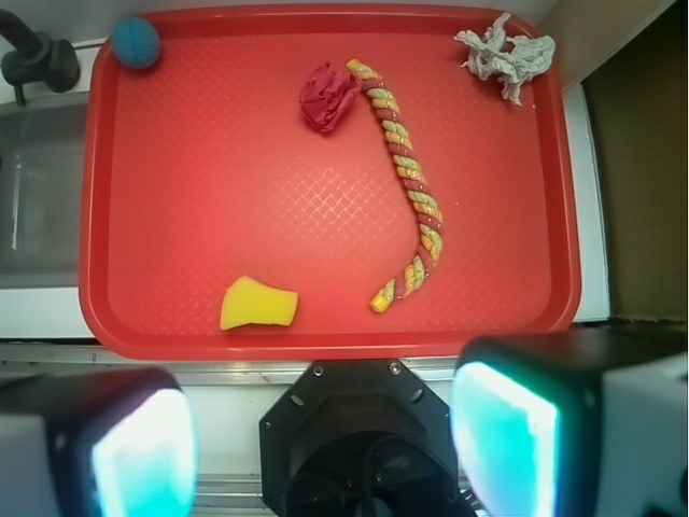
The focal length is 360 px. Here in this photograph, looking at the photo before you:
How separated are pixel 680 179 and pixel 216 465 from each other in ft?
1.429

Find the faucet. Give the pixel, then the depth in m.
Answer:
[38, 60], 0.278 m

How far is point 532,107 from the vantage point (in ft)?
1.029

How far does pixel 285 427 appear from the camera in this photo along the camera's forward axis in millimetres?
266

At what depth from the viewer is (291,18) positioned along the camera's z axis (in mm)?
309

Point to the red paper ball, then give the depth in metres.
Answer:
(325, 95), 0.285 metres

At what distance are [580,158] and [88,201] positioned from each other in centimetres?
44.2

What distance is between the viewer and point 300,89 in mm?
312

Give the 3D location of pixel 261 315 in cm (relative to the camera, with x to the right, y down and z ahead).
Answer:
(-5.2, 4.1, 28.1)

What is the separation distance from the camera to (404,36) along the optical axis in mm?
320

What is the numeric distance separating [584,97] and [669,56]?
91 millimetres

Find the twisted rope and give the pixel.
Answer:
[407,172]

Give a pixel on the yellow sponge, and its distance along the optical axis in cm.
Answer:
(258, 304), 28.3 cm

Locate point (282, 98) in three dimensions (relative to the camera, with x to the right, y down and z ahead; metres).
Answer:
(-0.040, -0.146, 0.311)

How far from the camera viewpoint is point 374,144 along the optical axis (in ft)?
1.011

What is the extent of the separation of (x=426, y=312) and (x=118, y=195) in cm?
28.3

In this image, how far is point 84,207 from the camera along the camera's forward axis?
288 millimetres

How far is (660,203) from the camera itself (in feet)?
0.860
